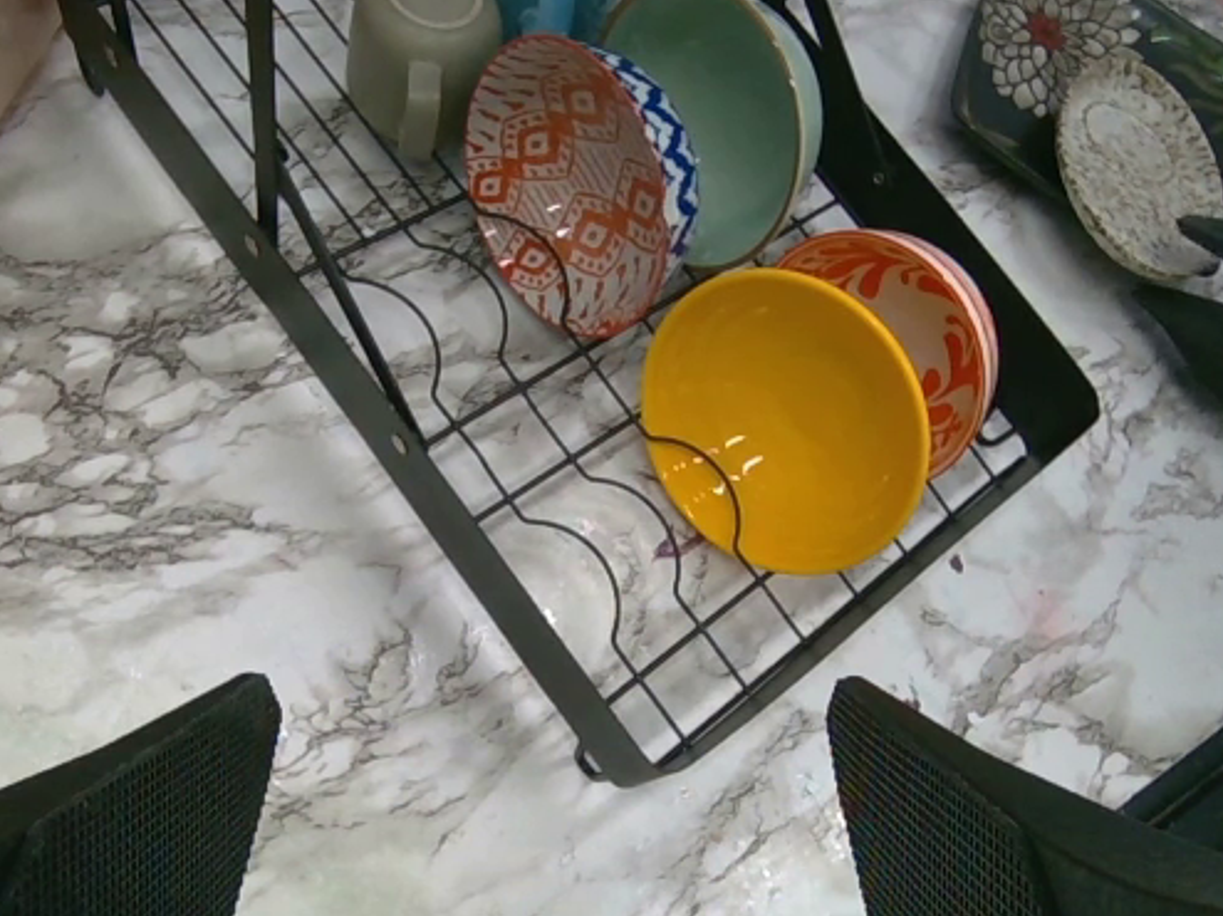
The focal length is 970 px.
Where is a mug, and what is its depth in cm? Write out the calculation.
Pixel: (424, 25)
Edges: (347, 64), (484, 64)
Apparent size = 484 − 347 = 137 px
True size ≈ 6.0 cm
Depth = focal length × true size ÷ apparent size = 970 × 6.0 ÷ 137 = 42.5 cm
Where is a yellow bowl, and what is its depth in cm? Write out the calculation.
Pixel: (776, 377)
Edges: (784, 271), (784, 570)
Apparent size = 570 − 271 = 299 px
True size ≈ 12.3 cm
Depth = focal length × true size ÷ apparent size = 970 × 12.3 ÷ 299 = 39.9 cm
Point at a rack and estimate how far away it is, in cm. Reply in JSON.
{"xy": [501, 422], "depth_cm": 42.9}
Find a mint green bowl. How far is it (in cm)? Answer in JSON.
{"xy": [731, 68], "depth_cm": 39.4}
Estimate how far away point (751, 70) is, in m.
0.387
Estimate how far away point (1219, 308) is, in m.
0.528
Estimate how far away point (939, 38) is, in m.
0.584
